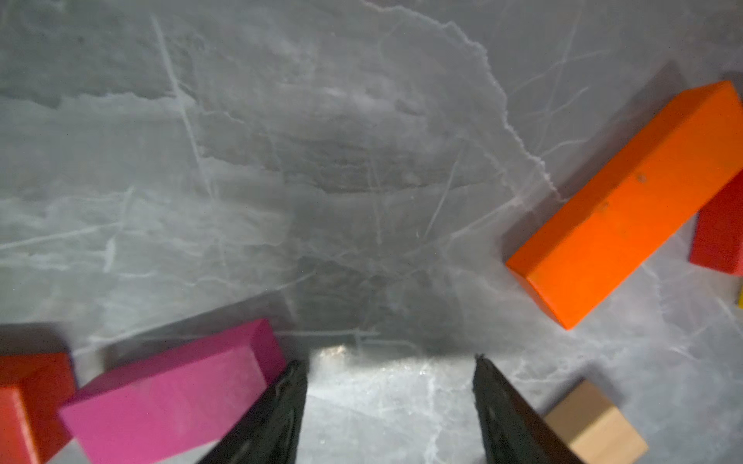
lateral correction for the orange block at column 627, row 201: right 83 mm
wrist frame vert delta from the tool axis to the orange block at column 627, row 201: up 56 mm
